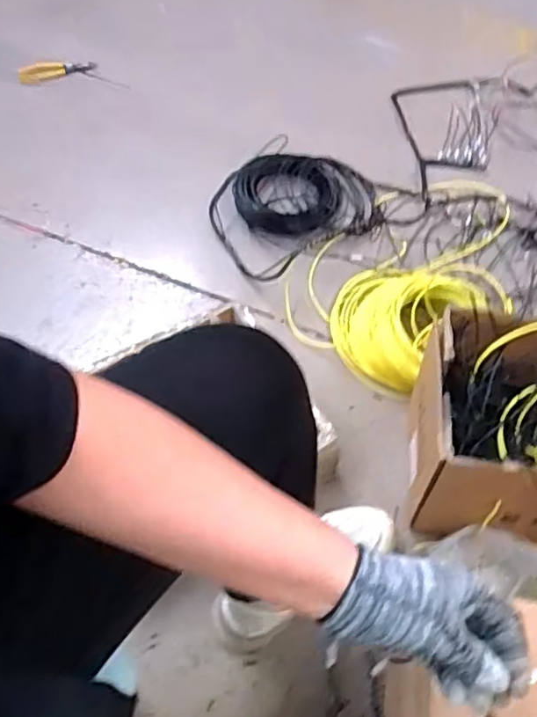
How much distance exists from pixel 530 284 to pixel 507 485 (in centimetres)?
51.5

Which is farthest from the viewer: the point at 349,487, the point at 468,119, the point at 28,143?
the point at 28,143

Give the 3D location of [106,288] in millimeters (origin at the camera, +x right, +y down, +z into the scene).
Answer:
(-266, -120, 1090)

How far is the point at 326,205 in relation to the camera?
111.8cm

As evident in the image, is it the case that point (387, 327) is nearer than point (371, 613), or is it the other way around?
point (371, 613)

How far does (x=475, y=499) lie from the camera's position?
0.728m

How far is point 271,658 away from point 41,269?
0.733 m

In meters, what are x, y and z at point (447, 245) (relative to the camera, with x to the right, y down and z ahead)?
(0.337, -0.212, 1.131)

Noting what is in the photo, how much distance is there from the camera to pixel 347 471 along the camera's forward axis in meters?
0.886

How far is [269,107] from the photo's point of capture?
1.757 meters

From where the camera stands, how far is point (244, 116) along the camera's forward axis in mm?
1788

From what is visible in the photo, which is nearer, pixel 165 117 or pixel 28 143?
pixel 28 143

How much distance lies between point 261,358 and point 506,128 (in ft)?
3.530

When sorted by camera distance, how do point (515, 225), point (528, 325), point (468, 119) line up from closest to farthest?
1. point (528, 325)
2. point (515, 225)
3. point (468, 119)

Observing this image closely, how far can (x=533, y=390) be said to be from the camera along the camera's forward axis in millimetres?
774

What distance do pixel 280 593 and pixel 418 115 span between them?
50.90 inches

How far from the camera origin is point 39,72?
137.1 cm

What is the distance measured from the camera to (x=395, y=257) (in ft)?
3.541

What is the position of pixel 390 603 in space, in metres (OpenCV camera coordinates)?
(0.077, 0.150, 0.389)

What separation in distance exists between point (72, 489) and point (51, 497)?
0.59 inches

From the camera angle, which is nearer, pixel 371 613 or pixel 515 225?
pixel 371 613

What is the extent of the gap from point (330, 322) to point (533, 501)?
43.6cm

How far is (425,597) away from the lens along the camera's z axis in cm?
39.5
